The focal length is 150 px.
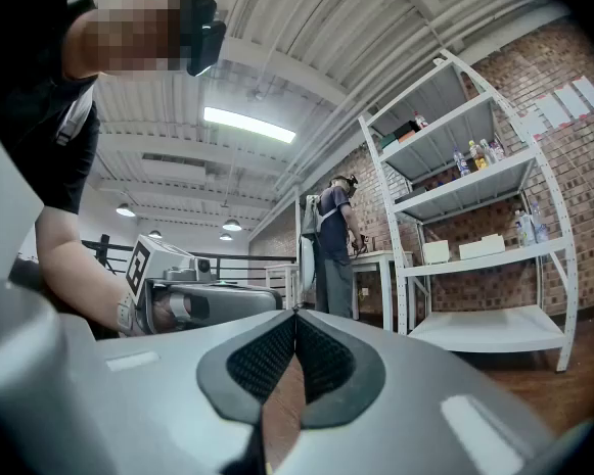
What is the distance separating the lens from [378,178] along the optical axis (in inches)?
38.93

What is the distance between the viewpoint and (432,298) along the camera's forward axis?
995 millimetres

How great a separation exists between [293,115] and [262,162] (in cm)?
107.8

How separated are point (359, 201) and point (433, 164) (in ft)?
3.142

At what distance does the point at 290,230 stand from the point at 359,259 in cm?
237.9

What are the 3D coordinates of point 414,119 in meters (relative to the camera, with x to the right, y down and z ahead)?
(0.992, -1.018, 0.930)

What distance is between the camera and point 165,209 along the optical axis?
12.985 ft

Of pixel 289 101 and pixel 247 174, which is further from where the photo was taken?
pixel 247 174

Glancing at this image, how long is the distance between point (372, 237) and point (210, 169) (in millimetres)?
3188

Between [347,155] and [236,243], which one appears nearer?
[347,155]

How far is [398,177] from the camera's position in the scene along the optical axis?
1402 millimetres

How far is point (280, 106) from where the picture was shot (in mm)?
1727

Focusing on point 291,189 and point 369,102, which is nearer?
point 369,102

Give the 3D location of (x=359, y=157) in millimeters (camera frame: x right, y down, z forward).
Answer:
(838, -1083, 1876)

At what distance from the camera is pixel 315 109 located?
70.12 inches

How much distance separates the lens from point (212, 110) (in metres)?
1.272

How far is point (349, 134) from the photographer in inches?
79.28
